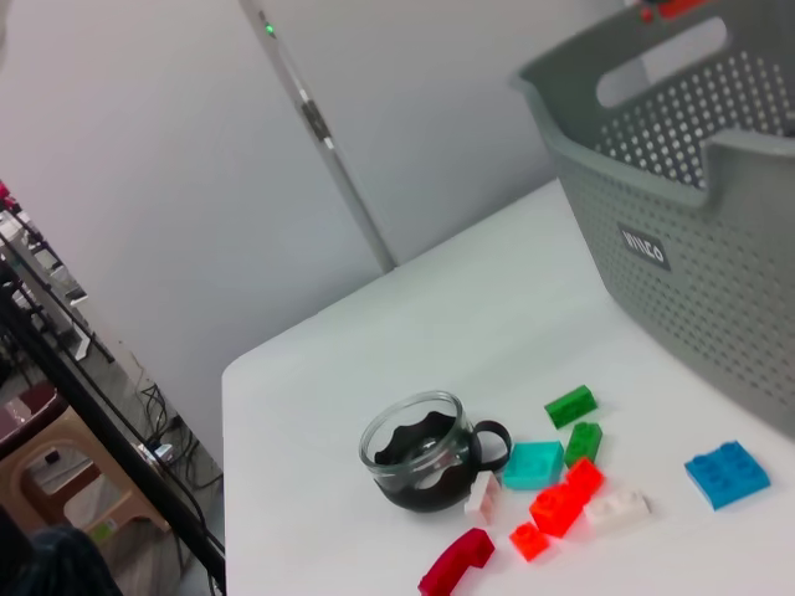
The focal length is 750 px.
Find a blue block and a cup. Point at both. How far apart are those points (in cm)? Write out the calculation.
Blue block: pixel (727, 474), depth ≈ 39.2 cm
Cup: pixel (426, 422), depth ≈ 50.9 cm
Difference across the image ≈ 15.2 cm
Depth difference = 50.9 − 39.2 = 11.7 cm
Distance = √(difference across the image² + depth difference²) = √(15.2² + 11.7²) = 19.2 cm
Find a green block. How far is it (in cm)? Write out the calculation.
Position in the image: (575, 404)
Opposite edges: (551, 417), (591, 395)
Span in the image = √((591 − 551)² + (417 − 395)²) = 46 px
Real span ≈ 3.0 cm
Depth = focal length × real span / span in the image = 750 × 3.0 / 46 = 48.9 cm
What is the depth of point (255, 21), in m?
0.74
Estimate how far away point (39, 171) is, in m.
0.76
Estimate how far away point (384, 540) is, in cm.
48.6
